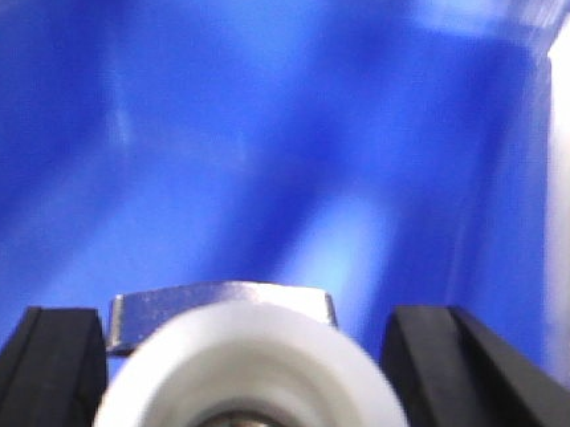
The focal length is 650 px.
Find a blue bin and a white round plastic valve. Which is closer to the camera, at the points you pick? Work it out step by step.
Blue bin: at (283, 82), depth ≈ 46.8 cm
White round plastic valve: at (226, 358), depth ≈ 9.6 cm
Compare the depths: 9.6 < 46.8
Answer: white round plastic valve
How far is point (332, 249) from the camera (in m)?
0.448
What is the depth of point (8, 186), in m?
0.439
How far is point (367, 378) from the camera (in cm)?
9.1
